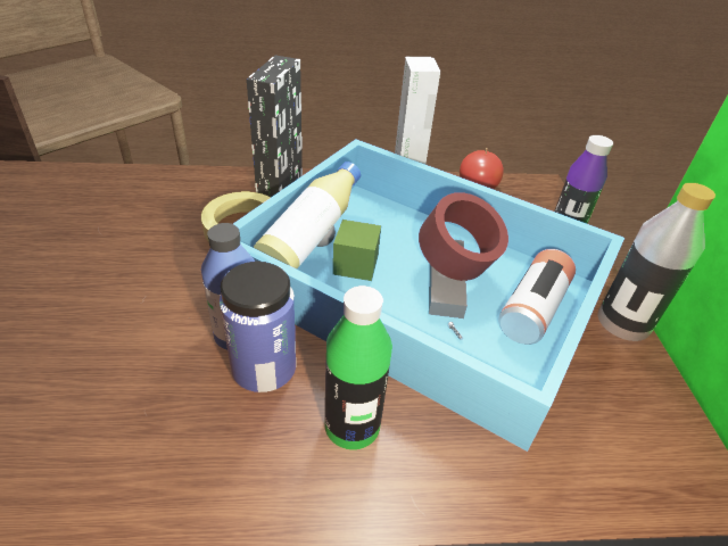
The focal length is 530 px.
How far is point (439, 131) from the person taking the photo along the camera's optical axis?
2326 millimetres

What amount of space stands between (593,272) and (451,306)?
0.214m

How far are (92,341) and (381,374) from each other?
343 mm

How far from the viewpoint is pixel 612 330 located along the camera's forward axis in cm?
63.9

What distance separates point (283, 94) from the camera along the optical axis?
696 millimetres

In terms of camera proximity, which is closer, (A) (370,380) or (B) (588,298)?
(A) (370,380)

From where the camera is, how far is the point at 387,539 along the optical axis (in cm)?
44.7

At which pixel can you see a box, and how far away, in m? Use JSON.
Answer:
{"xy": [416, 108], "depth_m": 0.746}

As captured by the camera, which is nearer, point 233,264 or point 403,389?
point 233,264

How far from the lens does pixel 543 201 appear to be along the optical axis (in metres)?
0.848

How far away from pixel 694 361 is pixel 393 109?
184.1 centimetres

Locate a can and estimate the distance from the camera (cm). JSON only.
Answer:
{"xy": [537, 297], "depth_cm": 59.9}

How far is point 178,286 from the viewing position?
0.656 metres

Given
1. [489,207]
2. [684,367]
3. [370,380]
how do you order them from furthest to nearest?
[684,367] → [489,207] → [370,380]

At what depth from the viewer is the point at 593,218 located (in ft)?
6.222

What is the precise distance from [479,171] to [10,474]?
68.3cm

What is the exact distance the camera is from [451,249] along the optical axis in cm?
61.7

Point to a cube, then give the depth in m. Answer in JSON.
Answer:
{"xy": [356, 249], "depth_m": 0.650}

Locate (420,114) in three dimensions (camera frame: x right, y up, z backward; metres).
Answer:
(0.080, 0.225, -0.752)

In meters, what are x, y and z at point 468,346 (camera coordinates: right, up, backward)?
(0.119, -0.084, -0.608)
